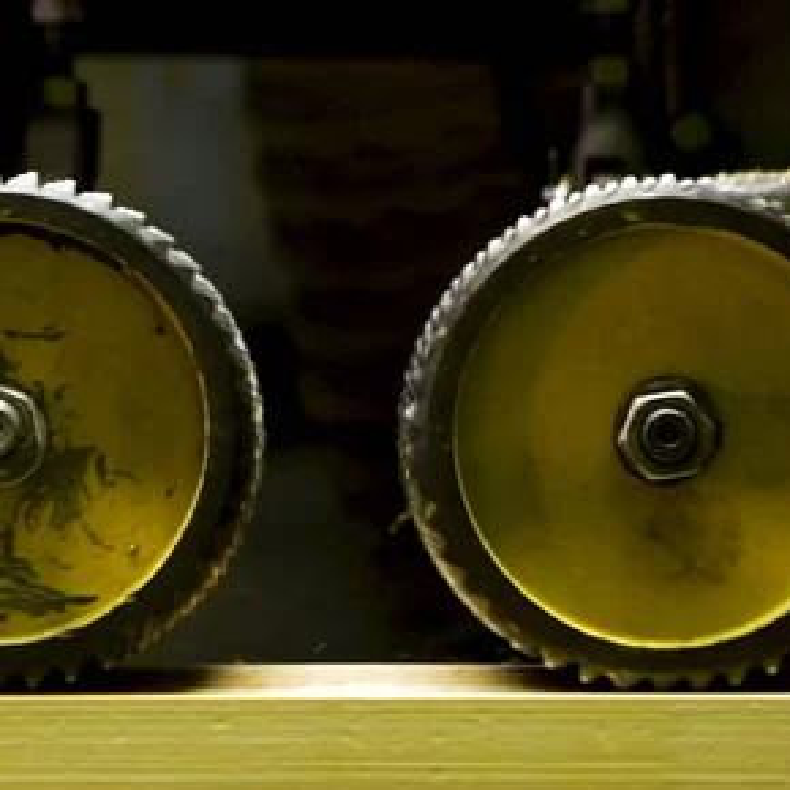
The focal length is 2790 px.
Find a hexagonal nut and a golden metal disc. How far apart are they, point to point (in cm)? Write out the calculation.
Hexagonal nut: at (668, 431), depth ≈ 75.6 cm
Golden metal disc: at (704, 518), depth ≈ 76.5 cm
Offset in the image plane ≈ 2.6 cm
Depth offset = 76.5 - 75.6 = 0.9 cm
Total distance = √(offset in the image plane² + depth offset²) = √(2.6² + 0.9²) = 2.8 cm
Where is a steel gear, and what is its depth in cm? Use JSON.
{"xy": [1, 431], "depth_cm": 75.4}
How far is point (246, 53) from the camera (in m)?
1.033
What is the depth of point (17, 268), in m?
0.765
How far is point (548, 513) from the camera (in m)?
0.765
